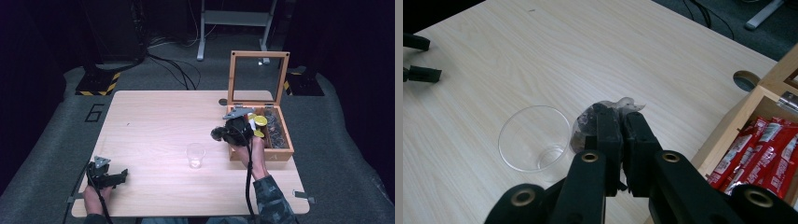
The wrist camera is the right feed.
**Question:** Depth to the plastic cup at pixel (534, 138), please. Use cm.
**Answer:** 25.4 centimetres.

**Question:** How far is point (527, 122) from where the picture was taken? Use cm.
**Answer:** 22.8 centimetres.

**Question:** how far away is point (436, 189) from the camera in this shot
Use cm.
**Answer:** 26.0 centimetres.

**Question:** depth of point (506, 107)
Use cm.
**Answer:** 32.3 centimetres.

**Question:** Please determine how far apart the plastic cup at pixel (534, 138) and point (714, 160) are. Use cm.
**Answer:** 20.5 centimetres.

